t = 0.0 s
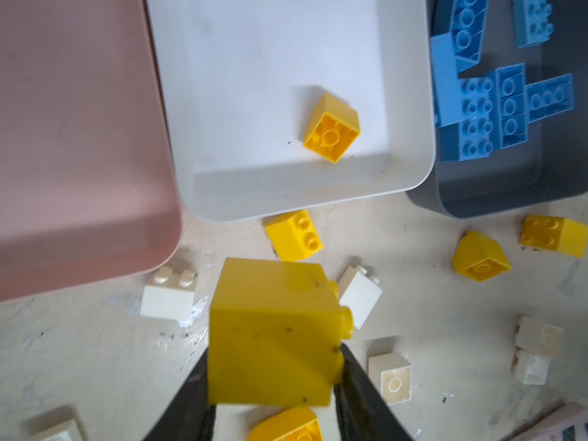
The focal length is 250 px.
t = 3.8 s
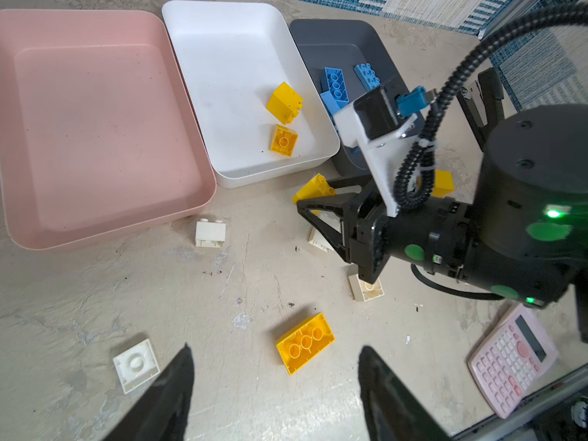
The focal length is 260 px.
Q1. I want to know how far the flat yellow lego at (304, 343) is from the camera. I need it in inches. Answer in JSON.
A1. {"answer_in": 11.6}

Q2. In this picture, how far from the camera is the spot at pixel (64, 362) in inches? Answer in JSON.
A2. {"answer_in": 8.9}

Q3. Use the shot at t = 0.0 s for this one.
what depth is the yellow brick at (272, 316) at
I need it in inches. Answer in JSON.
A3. {"answer_in": 2.7}

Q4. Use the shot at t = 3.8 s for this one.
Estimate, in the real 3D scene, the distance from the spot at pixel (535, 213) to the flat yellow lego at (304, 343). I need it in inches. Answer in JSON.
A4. {"answer_in": 9.2}

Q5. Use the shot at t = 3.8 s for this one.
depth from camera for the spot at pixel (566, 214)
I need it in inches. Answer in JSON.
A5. {"answer_in": 5.0}

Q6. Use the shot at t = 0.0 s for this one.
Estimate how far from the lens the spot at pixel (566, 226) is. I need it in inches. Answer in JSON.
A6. {"answer_in": 10.3}

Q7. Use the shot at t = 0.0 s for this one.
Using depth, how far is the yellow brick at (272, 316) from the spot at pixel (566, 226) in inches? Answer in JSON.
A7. {"answer_in": 13.0}

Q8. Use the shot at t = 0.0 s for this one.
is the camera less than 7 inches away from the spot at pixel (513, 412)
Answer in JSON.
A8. {"answer": false}

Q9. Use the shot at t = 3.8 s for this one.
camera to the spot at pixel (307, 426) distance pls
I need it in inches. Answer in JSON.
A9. {"answer_in": 11.3}

